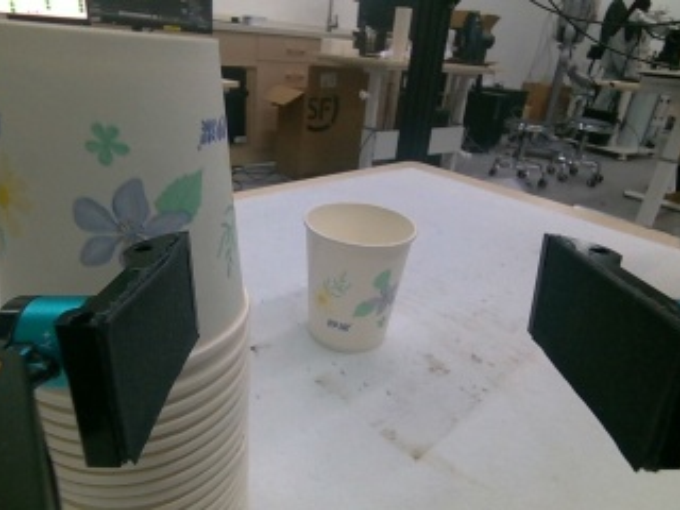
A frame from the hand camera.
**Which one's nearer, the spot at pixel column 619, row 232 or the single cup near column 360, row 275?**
the single cup near column 360, row 275

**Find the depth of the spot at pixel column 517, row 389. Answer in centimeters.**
28 cm

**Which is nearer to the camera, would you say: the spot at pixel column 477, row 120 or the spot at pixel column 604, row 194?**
the spot at pixel column 604, row 194

